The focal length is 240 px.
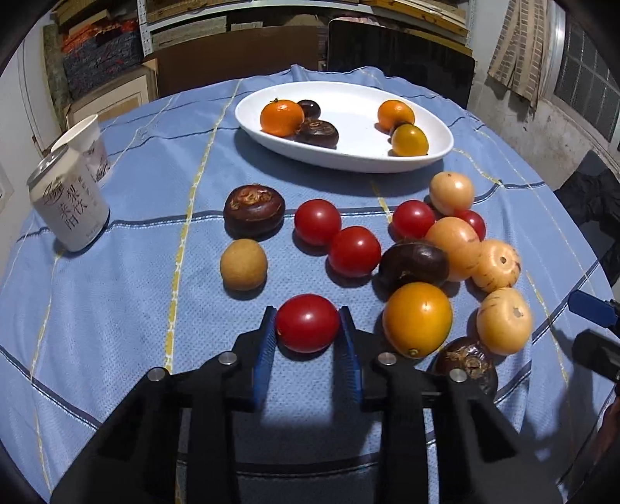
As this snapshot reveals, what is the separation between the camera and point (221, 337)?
0.402 ft

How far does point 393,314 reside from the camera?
4.19 inches

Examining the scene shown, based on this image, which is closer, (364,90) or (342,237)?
(342,237)

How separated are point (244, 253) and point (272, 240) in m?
0.038

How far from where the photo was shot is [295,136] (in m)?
0.213

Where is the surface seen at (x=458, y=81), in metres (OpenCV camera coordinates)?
(0.984, -1.122, 0.981)

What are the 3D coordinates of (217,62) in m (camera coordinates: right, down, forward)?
(-0.439, -0.956, 0.832)

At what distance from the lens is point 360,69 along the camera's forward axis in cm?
46.2

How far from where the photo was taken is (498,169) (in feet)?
0.805

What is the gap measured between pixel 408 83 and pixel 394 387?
26.98 inches

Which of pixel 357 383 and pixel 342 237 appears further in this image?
pixel 342 237

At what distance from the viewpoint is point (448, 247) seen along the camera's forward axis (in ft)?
0.400

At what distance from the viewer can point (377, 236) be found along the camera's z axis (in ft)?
0.550

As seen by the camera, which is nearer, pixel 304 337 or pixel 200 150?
pixel 304 337

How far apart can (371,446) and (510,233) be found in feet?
0.687

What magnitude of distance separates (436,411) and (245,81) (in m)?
0.588

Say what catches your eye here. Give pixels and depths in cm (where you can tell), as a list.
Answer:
- paper cup [87,144]
- drink can [68,202]
- white oval plate [349,163]: 17.4 cm
- orange tomato [417,319]: 9.8 cm

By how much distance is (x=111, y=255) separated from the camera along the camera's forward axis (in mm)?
151
